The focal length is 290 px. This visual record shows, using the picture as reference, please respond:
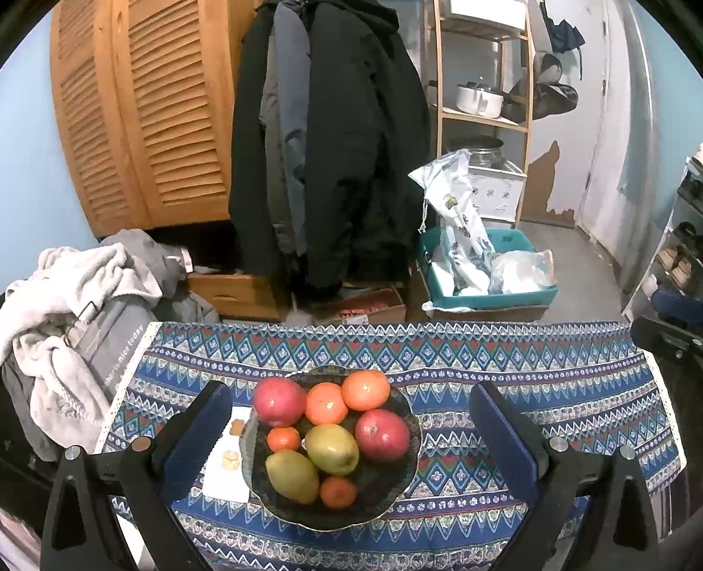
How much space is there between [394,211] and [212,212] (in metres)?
0.507

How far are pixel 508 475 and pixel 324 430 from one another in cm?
30.9

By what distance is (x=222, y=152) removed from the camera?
61.9cm

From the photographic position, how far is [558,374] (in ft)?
1.392

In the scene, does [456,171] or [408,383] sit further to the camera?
[456,171]

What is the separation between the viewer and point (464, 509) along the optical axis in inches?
10.26

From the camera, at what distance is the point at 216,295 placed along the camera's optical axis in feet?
3.107

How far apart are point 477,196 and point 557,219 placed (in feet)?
4.365

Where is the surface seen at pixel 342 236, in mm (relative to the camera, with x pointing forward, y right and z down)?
(652, -21, -113)

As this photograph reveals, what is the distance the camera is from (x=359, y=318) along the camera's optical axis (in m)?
0.839

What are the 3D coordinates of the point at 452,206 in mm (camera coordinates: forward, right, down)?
(593, 224, -177)

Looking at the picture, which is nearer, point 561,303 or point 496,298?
point 496,298

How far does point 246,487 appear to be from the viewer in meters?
0.309

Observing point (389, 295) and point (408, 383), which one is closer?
point (408, 383)

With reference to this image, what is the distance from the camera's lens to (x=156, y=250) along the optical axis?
0.717 metres

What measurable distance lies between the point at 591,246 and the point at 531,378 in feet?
5.553

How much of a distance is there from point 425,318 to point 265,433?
506 mm

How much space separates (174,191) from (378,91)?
61.9 cm

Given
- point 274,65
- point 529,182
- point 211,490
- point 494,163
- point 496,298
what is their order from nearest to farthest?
point 211,490 < point 274,65 < point 496,298 < point 494,163 < point 529,182

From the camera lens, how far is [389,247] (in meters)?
0.740

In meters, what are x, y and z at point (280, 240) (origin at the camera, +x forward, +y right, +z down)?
(0.689, -0.174, -0.112)

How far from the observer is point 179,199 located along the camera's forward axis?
0.709 metres

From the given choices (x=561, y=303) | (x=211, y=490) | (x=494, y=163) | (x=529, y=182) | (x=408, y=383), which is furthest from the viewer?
(x=529, y=182)
